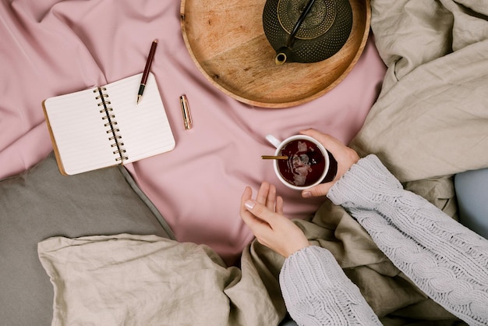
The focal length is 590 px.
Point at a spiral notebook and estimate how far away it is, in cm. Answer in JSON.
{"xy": [108, 125], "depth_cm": 103.2}
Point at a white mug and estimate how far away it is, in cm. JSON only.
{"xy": [300, 163], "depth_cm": 99.1}
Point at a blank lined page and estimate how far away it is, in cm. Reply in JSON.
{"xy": [140, 118], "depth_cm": 103.7}
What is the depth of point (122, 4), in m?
1.07
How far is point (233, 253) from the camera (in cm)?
107.1
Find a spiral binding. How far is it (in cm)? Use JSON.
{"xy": [111, 124], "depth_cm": 103.3}
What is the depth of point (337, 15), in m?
0.97
